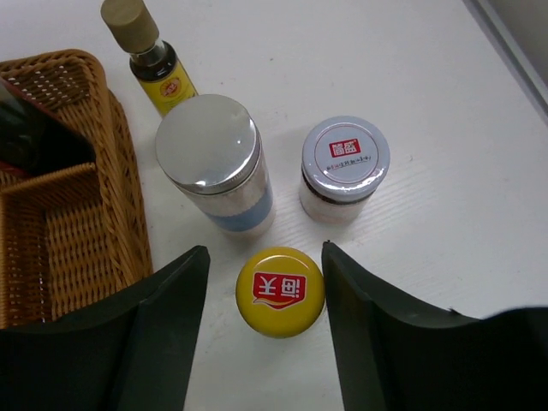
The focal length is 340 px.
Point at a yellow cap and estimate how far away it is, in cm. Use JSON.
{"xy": [280, 293], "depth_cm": 12.2}
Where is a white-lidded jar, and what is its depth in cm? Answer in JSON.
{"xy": [345, 150], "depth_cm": 23.6}
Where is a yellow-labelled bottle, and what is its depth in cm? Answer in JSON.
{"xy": [155, 64], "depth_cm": 24.4}
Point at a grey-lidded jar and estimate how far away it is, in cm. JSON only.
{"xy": [208, 139], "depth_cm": 18.4}
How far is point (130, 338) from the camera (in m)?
0.072
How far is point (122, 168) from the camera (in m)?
0.308
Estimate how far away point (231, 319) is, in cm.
30.2
